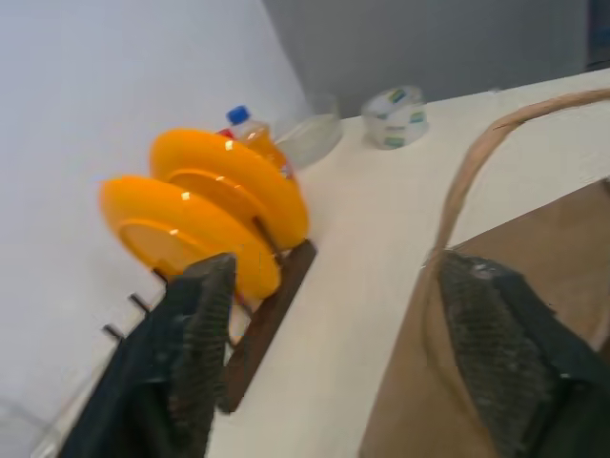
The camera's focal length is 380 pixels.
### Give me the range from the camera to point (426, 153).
From where the picture was taken, point (426, 153) is about 51.2 centimeters away.

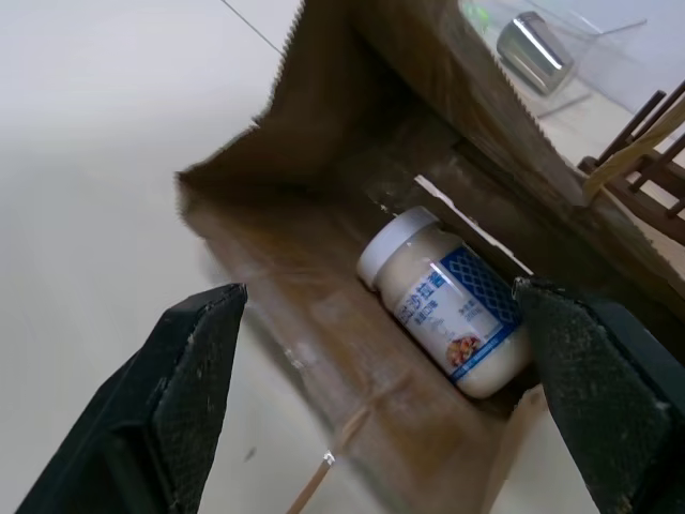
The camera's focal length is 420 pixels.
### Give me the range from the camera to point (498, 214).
From where the picture was taken, point (498, 214) is about 20.4 centimeters away.

